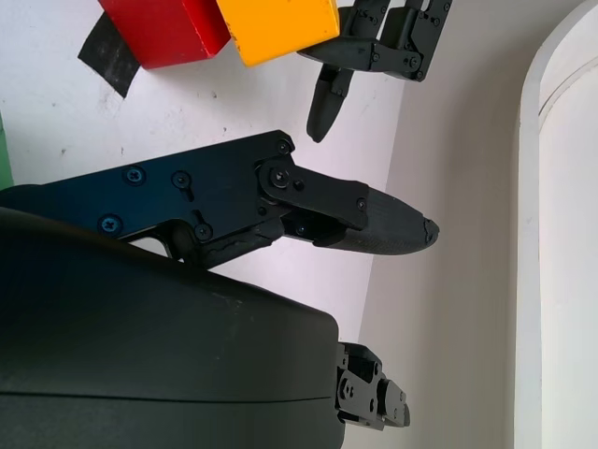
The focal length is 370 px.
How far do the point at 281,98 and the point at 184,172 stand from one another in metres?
0.298

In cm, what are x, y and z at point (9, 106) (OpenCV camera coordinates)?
(-12.3, -4.9, 15.1)

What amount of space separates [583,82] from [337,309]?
82.9 centimetres

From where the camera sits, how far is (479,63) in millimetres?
959

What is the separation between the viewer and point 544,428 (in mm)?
644

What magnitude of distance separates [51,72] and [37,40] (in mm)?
13

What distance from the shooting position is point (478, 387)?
71.5 centimetres

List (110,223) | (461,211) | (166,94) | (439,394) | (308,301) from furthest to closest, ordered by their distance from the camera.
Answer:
(461,211) > (439,394) > (308,301) > (166,94) > (110,223)

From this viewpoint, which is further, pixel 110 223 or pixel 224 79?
pixel 224 79

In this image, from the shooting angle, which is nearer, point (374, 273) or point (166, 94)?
point (166, 94)

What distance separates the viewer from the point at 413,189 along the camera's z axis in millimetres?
903

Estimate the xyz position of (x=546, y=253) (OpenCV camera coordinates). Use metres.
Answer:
(0.495, 0.057, 0.754)

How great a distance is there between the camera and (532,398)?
54.2 centimetres

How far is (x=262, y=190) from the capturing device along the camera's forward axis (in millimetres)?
87

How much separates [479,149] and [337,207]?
92.0 centimetres

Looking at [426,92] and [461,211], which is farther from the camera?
[426,92]

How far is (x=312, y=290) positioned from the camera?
0.475 m

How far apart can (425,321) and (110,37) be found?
755 millimetres

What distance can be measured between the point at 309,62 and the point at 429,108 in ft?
2.099

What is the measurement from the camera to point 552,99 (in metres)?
0.873

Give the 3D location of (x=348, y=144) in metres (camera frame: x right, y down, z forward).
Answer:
(0.062, -0.119, 0.542)

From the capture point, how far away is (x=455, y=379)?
731 mm

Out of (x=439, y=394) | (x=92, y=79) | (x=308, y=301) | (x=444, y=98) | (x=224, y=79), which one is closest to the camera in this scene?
(x=92, y=79)
